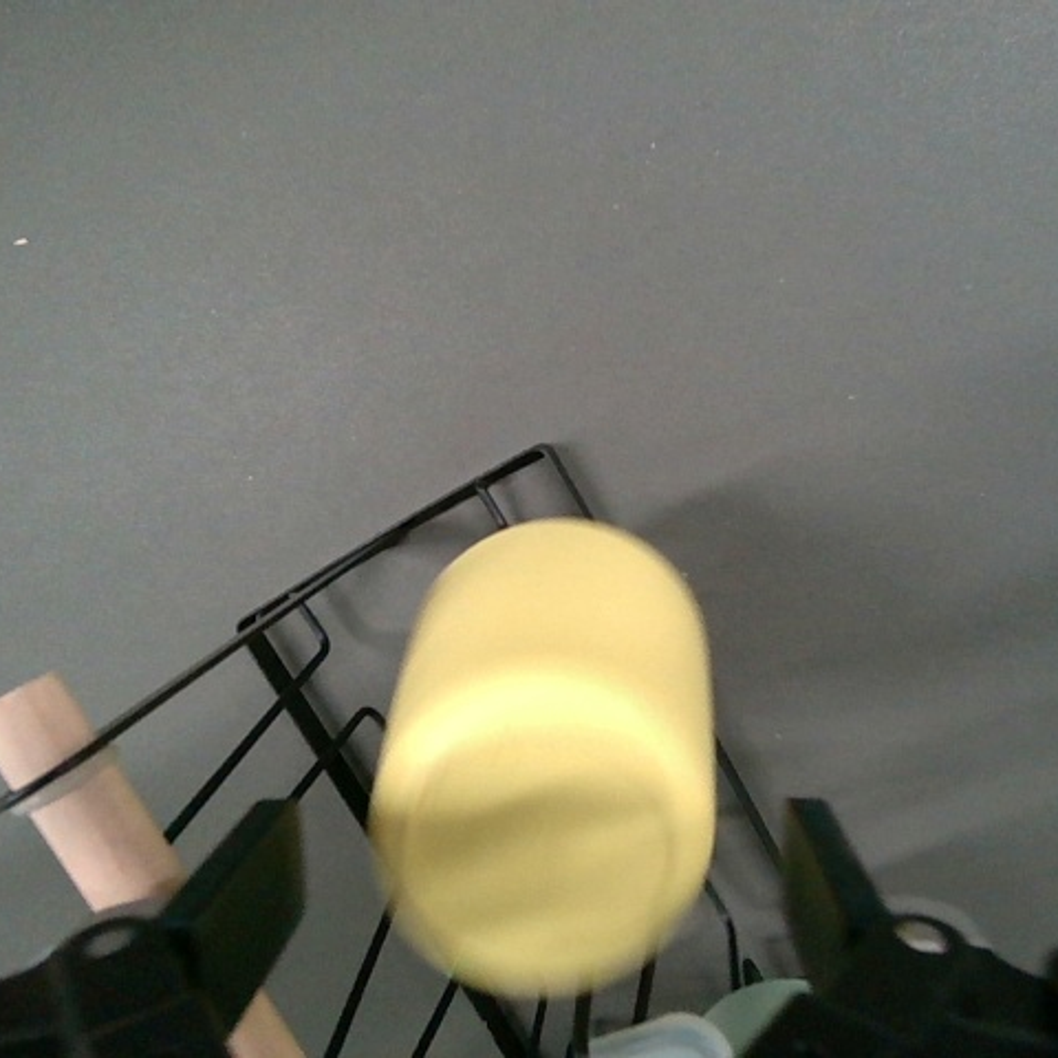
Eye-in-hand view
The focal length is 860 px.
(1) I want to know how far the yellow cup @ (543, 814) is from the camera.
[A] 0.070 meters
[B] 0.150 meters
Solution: [B]
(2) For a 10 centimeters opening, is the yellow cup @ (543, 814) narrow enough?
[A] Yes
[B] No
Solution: [A]
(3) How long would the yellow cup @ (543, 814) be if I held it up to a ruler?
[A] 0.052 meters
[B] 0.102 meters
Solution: [B]
